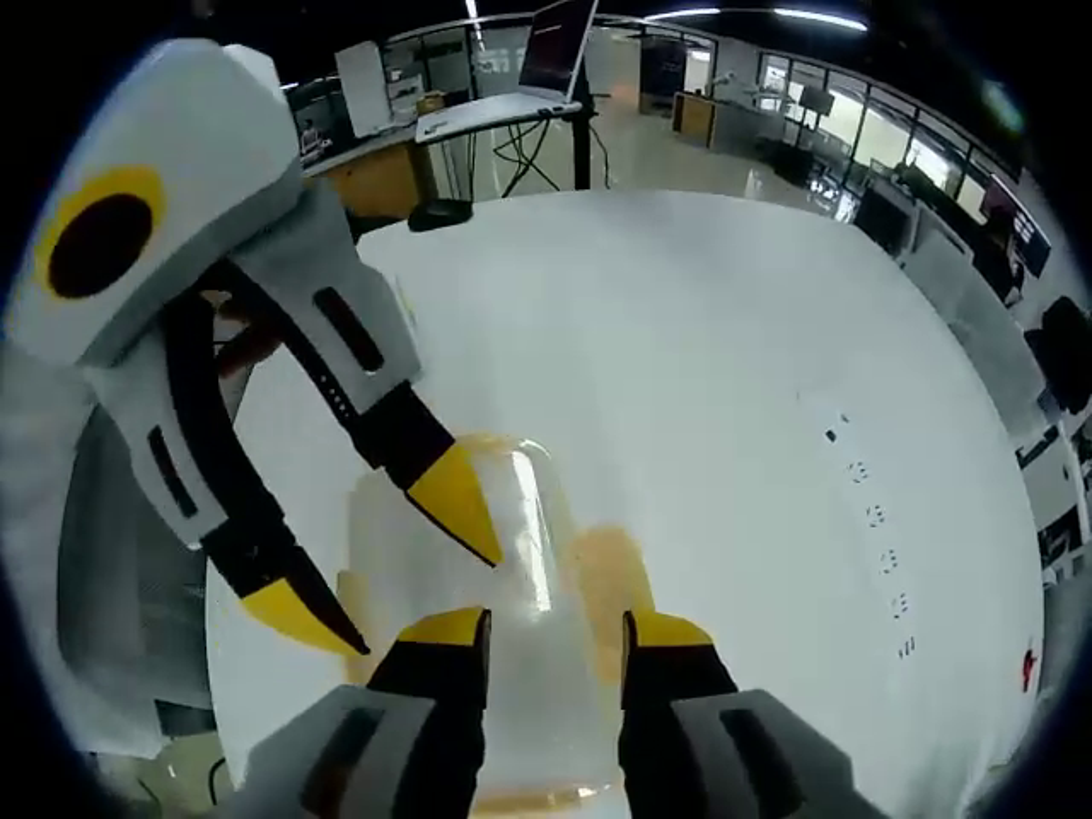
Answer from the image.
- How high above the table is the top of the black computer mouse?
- approx. 0.03 metres
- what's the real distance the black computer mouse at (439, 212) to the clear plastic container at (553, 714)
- approx. 0.58 metres
